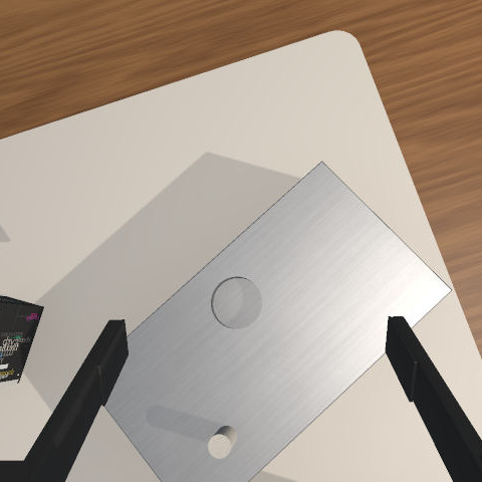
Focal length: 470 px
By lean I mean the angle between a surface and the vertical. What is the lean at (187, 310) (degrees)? 90 deg
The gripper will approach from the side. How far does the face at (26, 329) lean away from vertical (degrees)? 0 deg
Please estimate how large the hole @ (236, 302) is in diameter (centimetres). 2.3 cm
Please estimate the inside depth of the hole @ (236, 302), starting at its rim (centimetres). 0.5 cm
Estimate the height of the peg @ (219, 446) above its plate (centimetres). 1.6 cm
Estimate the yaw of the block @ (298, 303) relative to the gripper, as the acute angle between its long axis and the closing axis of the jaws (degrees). 41 deg
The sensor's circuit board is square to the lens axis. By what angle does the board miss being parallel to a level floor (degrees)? 13 deg
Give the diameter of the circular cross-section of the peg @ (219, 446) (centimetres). 0.9 cm
